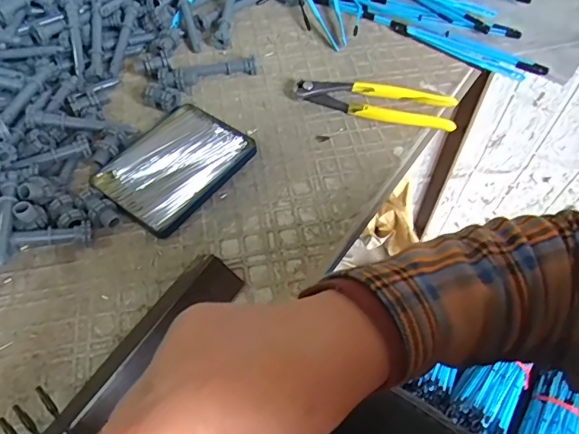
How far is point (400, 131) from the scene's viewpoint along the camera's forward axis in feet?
1.513

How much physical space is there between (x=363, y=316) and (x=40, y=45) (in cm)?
46.5

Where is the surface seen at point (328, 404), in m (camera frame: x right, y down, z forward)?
(0.016, 0.075, 0.187)

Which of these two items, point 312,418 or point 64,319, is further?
point 64,319

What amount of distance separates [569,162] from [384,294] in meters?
0.724

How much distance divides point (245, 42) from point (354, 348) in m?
0.436

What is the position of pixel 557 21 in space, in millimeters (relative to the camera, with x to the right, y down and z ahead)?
(323, -236, 548)

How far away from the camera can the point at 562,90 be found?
0.696m

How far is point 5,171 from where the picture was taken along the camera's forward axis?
1.309ft

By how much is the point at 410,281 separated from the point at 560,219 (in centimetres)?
12.8

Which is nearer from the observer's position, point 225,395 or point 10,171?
point 225,395

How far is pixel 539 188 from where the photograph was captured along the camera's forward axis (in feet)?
2.790

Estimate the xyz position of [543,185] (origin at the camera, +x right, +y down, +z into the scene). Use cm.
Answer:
(46.9, -5.9, 84.2)

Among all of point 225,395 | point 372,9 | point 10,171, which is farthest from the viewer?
point 372,9

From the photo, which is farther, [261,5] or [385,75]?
[261,5]

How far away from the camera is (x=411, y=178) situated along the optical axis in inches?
41.05

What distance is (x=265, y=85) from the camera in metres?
0.503

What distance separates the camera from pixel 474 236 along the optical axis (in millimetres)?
267

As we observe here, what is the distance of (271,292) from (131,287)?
4.36 inches

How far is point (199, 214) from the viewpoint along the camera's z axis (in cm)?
41.5

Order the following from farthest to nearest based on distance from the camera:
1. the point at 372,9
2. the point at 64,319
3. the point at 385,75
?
1. the point at 372,9
2. the point at 385,75
3. the point at 64,319

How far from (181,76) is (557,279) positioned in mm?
391

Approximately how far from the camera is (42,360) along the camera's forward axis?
13.56 inches
